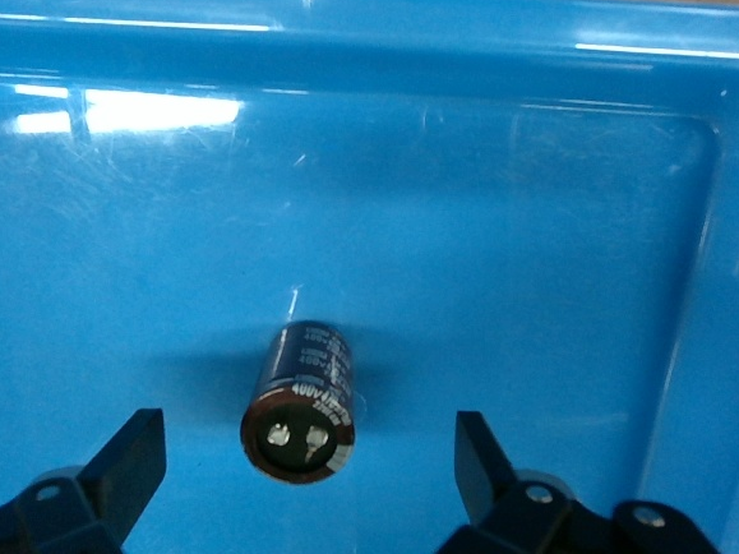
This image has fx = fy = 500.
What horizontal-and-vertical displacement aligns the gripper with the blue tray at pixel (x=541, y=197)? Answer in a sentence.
You point straight at the blue tray at pixel (x=541, y=197) after moving 7.6 cm to the right and 8.0 cm up.
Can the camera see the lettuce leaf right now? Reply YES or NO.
NO
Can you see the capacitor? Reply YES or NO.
YES
